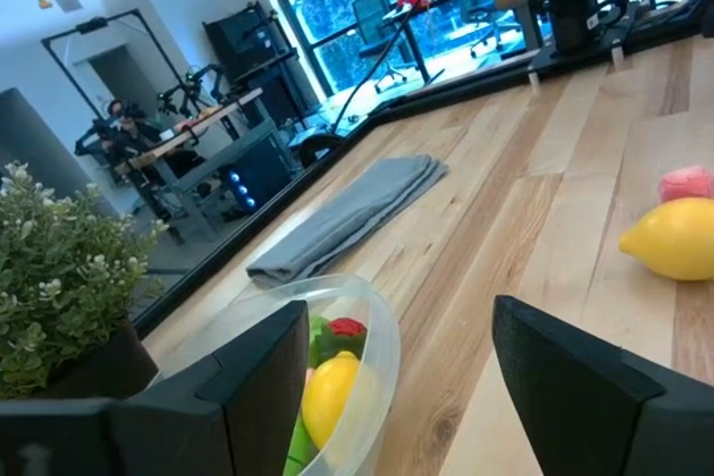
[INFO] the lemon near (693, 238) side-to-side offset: right: 162 mm
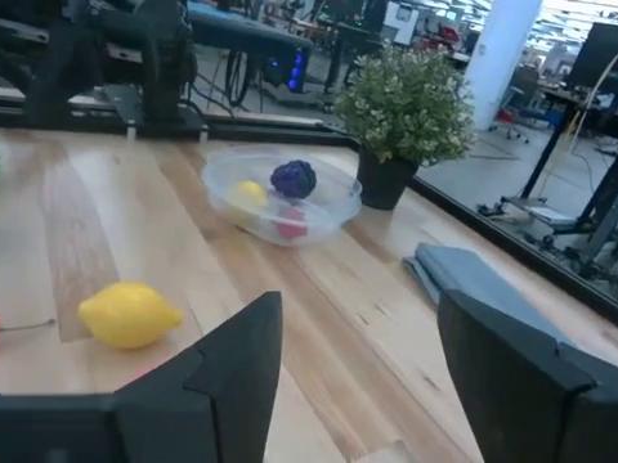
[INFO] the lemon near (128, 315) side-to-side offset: left: 132 mm
